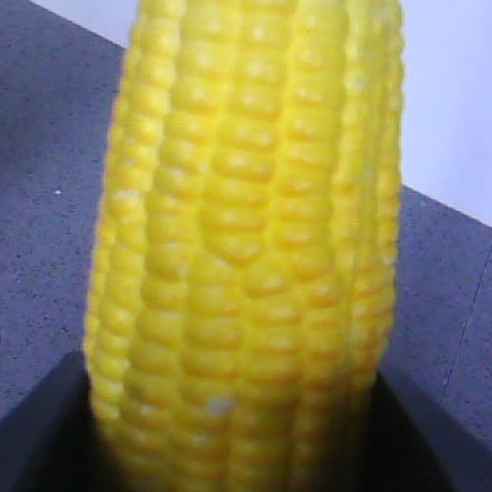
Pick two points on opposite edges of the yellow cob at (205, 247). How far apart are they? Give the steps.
True size ≈ 4.3 cm
Edges: (96, 241), (395, 258)
Apparent size = √((395 - 96)² + (258 - 241)²) = 299 px
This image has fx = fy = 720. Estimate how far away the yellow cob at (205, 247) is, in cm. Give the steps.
Distance = focal length · true size / apparent size = 720 · 4.3 / 299 = 10.4 cm
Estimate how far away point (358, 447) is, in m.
0.106
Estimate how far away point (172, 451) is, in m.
0.097
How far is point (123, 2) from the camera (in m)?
0.652
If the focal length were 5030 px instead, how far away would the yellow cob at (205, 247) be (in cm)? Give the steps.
Distance = focal length · true size / apparent size = 5030 · 4.3 / 299 = 72.3 cm
